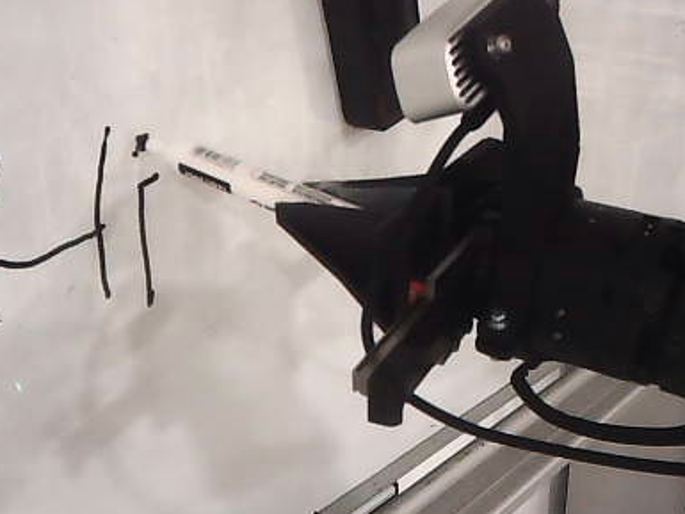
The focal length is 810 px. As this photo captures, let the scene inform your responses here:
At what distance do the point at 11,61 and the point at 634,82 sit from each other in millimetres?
600

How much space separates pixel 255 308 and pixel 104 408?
102mm

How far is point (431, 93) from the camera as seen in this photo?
0.787 feet

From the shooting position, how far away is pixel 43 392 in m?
0.37

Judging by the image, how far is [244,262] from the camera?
0.44 m

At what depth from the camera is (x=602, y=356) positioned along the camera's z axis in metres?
0.26

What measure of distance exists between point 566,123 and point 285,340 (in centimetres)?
26.9

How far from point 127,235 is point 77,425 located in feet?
0.31

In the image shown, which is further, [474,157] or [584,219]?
[474,157]

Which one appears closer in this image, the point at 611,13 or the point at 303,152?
the point at 303,152

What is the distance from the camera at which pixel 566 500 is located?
5.248 ft

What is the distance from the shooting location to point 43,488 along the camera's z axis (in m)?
0.38

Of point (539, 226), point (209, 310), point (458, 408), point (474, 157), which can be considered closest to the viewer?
point (539, 226)

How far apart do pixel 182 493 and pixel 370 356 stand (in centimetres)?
24.8

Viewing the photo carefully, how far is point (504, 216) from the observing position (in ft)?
0.85

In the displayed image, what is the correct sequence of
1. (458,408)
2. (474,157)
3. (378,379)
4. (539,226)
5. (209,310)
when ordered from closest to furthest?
1. (378,379)
2. (539,226)
3. (474,157)
4. (209,310)
5. (458,408)

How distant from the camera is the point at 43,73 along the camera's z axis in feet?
1.08

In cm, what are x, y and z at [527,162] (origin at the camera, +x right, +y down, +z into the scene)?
(5.8, -3.0, 25.4)

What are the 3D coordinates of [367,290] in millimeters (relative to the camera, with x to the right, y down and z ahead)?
(9, 13, 301)

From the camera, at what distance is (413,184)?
0.32m

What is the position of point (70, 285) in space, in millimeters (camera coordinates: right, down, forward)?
(-122, 13, 362)

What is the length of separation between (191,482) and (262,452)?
0.179ft

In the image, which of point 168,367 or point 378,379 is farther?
point 168,367
